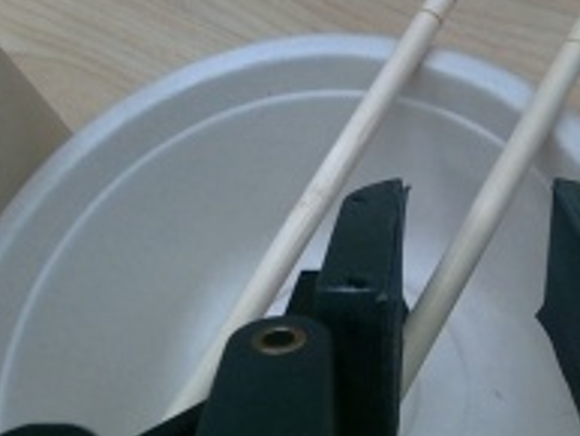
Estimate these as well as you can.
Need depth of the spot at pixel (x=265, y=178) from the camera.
approx. 161 millimeters
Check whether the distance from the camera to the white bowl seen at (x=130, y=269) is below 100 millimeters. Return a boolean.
false
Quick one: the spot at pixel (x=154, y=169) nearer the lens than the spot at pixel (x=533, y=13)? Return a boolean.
true
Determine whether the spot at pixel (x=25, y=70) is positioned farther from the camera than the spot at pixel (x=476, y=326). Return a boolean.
true
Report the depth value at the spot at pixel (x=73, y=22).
approx. 229 millimeters
